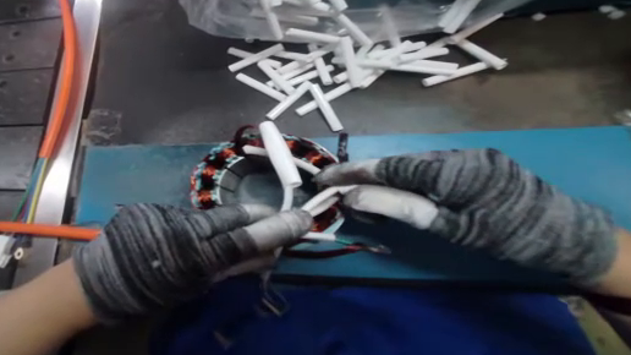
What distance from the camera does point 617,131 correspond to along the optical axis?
404 mm

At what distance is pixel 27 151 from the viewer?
0.375 meters

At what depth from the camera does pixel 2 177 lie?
1.207 ft

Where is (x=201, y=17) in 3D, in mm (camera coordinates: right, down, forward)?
(-91, -173, 282)

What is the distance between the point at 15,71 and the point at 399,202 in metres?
0.493

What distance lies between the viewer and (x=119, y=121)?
1.226 feet

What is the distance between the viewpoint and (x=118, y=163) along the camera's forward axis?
36.5 cm

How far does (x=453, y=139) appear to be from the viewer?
38.4cm

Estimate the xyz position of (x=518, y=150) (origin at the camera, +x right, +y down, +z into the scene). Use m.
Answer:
(0.166, -0.035, 0.388)

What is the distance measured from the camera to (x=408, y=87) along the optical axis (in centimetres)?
40.0

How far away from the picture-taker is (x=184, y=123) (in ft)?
1.250

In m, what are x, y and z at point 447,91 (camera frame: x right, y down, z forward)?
(0.120, -0.112, 0.402)

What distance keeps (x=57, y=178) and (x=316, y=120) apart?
0.950ft

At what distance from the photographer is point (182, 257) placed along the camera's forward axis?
216mm
